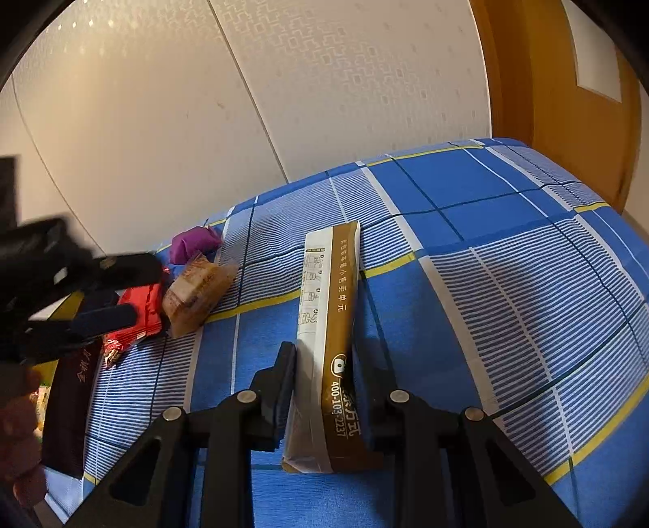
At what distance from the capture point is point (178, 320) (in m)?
0.17

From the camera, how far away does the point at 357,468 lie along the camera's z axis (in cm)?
8.6

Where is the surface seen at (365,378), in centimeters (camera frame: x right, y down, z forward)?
(1.6, 3.6, 8.8)

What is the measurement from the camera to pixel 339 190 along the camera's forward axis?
247 mm

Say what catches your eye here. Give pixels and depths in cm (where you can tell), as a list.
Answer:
- long brown-and-white packet (331, 293): 14.4 cm
- checked cloth (506, 264): 13.4 cm
- wooden door (568, 101)
- red packet (140, 308)

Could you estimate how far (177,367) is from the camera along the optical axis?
0.16 m

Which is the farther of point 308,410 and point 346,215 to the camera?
point 346,215

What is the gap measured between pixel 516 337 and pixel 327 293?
0.374 feet

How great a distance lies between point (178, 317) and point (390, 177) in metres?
0.24

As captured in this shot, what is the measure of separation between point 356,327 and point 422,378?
0.05 meters

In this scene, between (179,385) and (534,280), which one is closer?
(534,280)

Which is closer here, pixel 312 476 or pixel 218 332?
pixel 312 476

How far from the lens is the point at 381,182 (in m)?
0.23

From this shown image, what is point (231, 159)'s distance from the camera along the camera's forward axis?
0.998 ft

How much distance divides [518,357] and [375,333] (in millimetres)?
84

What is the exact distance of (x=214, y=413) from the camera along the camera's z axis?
0.222 feet

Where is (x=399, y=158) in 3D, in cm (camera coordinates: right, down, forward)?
(9.2, -14.9, 26.2)

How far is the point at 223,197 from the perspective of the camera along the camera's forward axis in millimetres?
344
